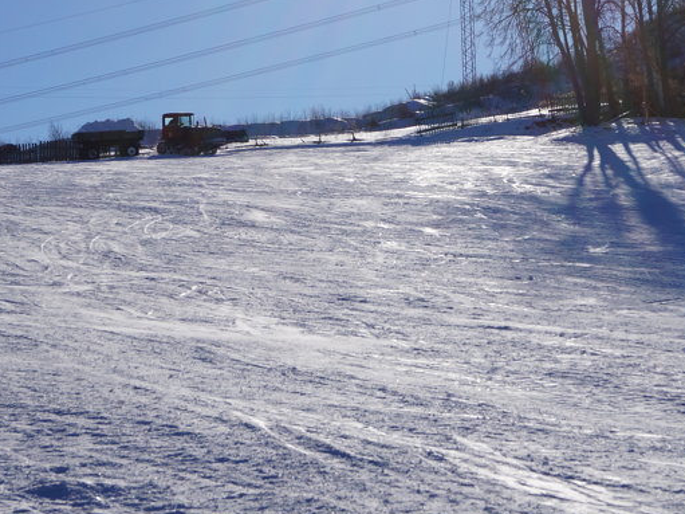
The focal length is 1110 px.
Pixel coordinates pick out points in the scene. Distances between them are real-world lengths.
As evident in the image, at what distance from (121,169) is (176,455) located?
889 inches

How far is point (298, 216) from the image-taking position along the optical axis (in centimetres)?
1846

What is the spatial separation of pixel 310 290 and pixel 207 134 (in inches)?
1345

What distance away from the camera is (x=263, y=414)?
696 centimetres

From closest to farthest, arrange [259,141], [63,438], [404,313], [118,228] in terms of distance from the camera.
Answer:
[63,438], [404,313], [118,228], [259,141]

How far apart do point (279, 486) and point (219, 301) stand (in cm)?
625

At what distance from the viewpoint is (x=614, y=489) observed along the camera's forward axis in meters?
5.49

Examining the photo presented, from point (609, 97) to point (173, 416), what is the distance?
1463 inches

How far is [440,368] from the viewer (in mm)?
8482

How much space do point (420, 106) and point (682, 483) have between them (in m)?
57.7

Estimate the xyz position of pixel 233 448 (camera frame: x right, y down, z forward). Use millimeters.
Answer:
(-589, 1043, 6191)

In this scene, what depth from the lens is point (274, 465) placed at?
233 inches

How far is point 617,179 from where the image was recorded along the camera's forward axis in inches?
894

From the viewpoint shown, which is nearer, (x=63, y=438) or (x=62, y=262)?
(x=63, y=438)

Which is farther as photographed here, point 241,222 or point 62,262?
point 241,222

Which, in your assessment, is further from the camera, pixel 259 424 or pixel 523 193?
pixel 523 193

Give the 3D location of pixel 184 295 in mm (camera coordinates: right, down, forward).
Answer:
(-1687, 405, 12015)

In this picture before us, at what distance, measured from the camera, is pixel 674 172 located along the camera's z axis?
918 inches

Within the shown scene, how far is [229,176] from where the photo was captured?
24.9 m

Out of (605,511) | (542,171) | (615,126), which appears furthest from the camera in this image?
(615,126)

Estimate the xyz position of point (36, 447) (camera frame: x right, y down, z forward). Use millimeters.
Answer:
(-1667, 1033, 6238)

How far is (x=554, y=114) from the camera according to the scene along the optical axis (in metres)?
42.1

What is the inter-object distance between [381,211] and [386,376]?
1089 cm
